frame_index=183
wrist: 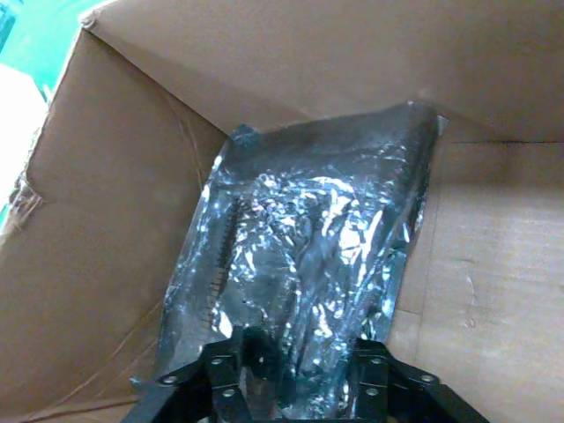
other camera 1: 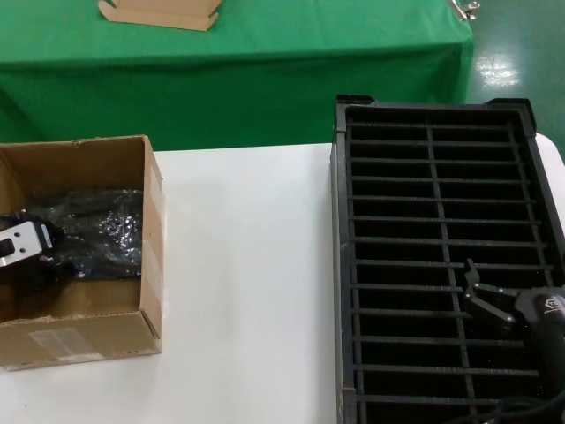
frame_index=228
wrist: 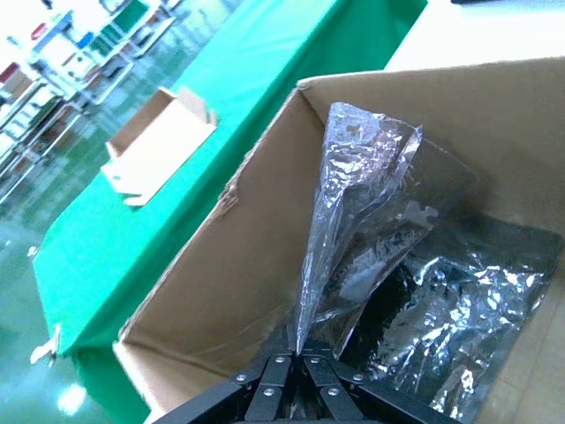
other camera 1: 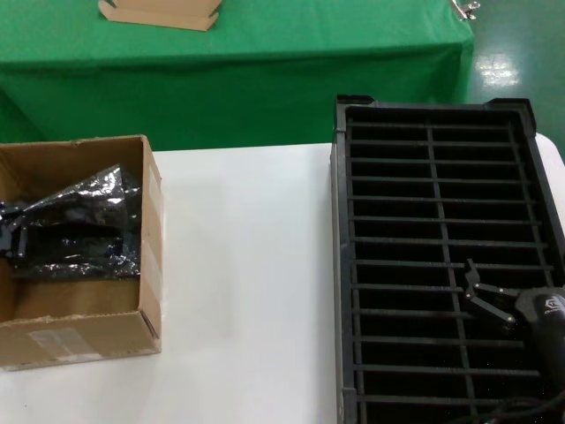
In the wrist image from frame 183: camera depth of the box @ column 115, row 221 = 23.6 centimetres
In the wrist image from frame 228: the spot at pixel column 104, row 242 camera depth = 77.9 centimetres
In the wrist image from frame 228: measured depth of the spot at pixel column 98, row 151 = 440.4 centimetres
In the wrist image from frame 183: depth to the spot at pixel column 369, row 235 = 19.1 centimetres
